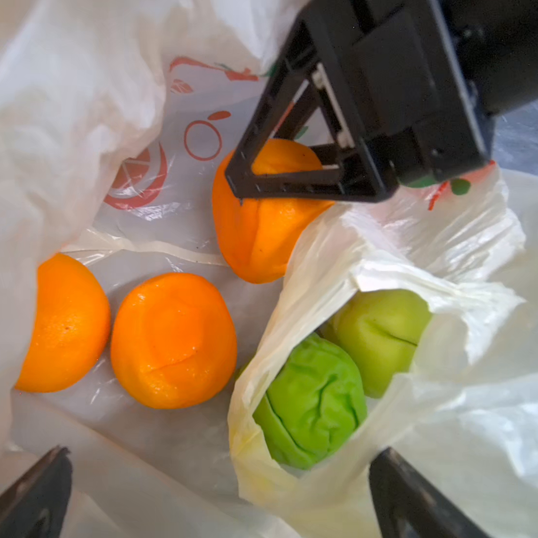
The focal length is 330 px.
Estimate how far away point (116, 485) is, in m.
0.187
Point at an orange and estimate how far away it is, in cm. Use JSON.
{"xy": [172, 348], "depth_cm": 17.7}
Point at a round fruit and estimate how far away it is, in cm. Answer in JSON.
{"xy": [260, 226], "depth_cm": 16.2}
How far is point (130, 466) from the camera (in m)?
0.192
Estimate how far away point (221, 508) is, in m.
0.190
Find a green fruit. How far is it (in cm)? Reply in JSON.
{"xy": [309, 413], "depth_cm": 15.8}
